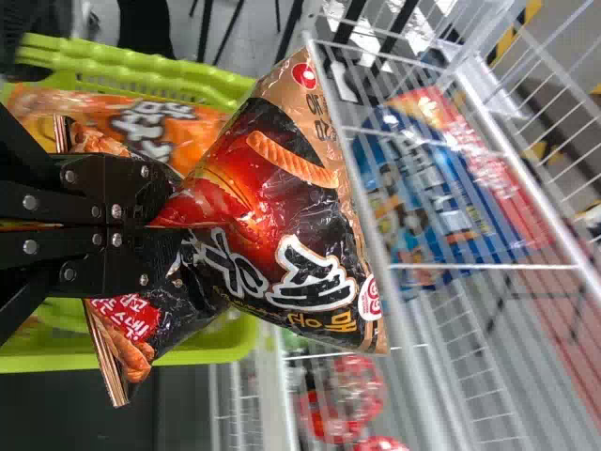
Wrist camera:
Can you tell if the green basket at (222, 349) is more than 70 centimetres away from the camera?
(a) Yes
(b) No
b
distance camera point (452, 105)
(a) 25.3 centimetres
(b) 36.4 centimetres
(c) 52.2 centimetres
(d) 74.8 centimetres
c
Point (554, 21) or point (157, 374): which one is farther away from the camera?
(a) point (157, 374)
(b) point (554, 21)
b
how far is it the green basket at (222, 349) to point (446, 112)
(a) 67.3 centimetres
(b) 42.0 centimetres
(c) 26.2 centimetres
b
